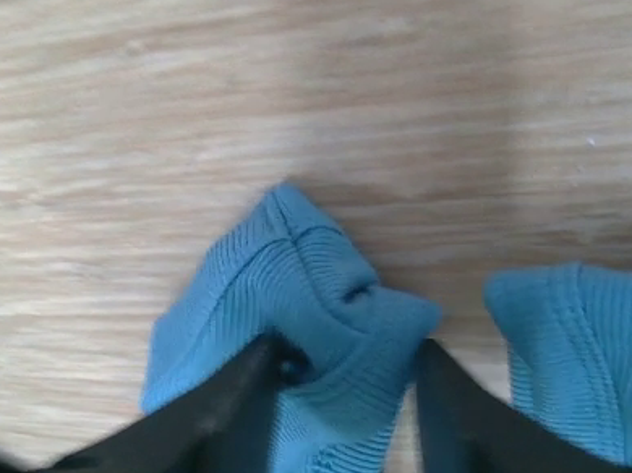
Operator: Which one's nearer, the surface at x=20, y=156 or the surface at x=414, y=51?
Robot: the surface at x=414, y=51
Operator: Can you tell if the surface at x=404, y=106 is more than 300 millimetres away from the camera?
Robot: nope
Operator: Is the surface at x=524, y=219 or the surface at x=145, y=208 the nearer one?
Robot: the surface at x=524, y=219
